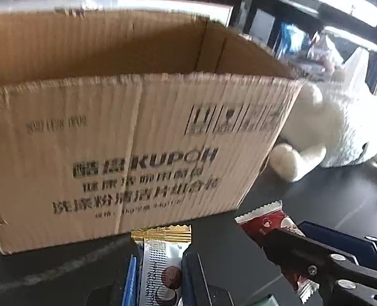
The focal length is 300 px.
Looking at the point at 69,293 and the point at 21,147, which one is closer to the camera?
the point at 21,147

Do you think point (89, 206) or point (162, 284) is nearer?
point (162, 284)

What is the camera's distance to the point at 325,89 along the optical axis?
1.334ft

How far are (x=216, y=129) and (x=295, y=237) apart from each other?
9.2 centimetres

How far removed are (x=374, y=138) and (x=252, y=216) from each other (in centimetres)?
34.5

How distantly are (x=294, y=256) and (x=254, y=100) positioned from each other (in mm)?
108

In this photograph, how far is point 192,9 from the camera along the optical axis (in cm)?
137.2

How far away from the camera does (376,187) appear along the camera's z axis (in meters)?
0.421

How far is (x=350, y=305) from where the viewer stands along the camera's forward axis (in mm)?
81

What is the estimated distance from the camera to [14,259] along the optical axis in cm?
20.5

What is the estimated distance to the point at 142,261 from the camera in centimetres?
11.5

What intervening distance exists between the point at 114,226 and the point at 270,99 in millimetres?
155

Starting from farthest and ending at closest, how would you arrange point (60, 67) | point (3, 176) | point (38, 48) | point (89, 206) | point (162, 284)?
point (60, 67) → point (38, 48) → point (89, 206) → point (3, 176) → point (162, 284)

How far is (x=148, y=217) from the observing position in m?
0.248

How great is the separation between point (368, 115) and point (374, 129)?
0.028 m

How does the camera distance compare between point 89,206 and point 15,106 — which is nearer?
point 15,106

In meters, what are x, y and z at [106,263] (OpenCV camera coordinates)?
(-0.066, 0.090, 0.228)

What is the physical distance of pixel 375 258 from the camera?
13.4 centimetres

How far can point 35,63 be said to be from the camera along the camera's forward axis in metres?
0.253

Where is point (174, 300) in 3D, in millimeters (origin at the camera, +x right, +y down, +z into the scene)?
(-5, 57, 108)

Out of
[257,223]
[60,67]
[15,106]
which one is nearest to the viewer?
[15,106]

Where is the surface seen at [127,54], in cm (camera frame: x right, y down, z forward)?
(-6.0, -10.2, 29.4)

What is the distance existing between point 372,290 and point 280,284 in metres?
0.176
